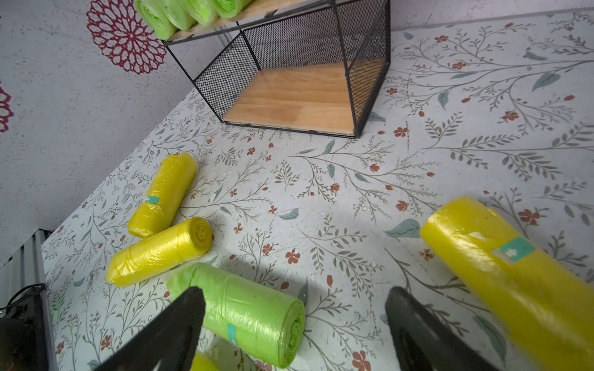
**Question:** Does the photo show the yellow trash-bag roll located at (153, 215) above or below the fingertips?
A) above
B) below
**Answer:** A)

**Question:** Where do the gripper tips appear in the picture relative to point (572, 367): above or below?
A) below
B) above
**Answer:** B)

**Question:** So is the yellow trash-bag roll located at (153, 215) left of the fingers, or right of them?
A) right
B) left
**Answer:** B)

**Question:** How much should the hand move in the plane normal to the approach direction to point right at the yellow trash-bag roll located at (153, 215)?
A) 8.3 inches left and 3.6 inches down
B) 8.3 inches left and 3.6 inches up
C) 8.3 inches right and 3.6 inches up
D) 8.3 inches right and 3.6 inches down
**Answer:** A)

